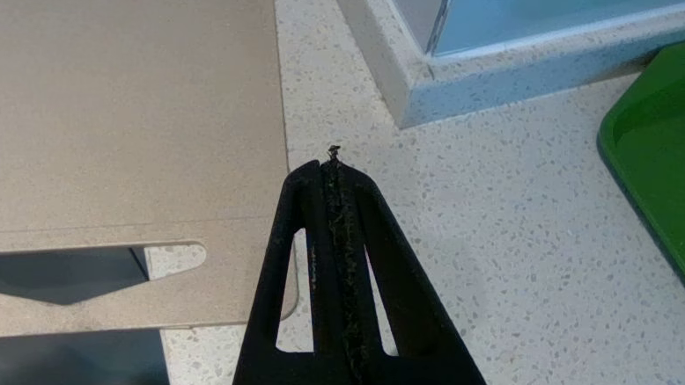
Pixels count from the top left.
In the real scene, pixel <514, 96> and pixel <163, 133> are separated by 0.216 m, point to point.
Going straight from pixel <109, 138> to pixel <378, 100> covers 0.165 m.
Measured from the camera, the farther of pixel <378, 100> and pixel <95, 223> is pixel <378, 100>.
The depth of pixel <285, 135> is 0.339 m.
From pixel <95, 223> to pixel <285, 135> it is 0.121 m.
